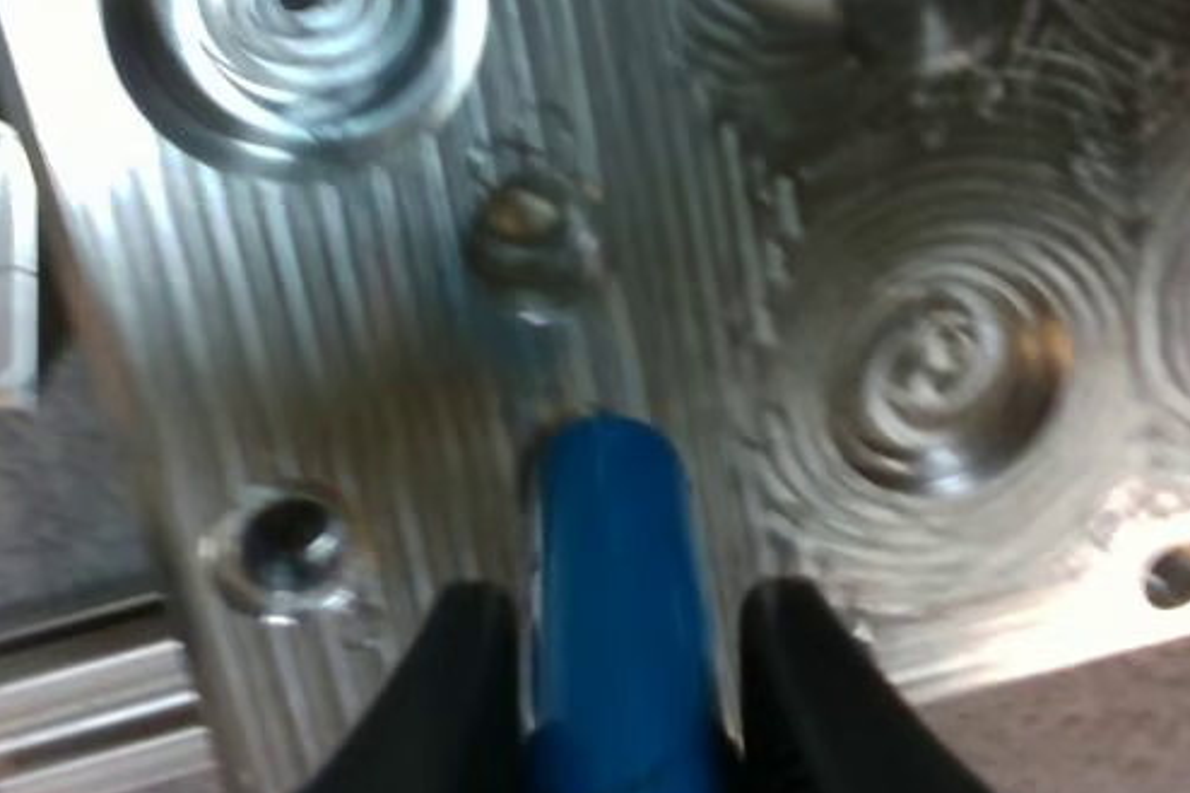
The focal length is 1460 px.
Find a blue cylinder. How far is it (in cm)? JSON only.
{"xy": [627, 748], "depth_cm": 10.2}
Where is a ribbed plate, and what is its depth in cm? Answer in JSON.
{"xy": [945, 314], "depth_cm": 18.0}
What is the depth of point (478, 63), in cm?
16.4
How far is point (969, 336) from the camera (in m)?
0.182
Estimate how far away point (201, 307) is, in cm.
16.7
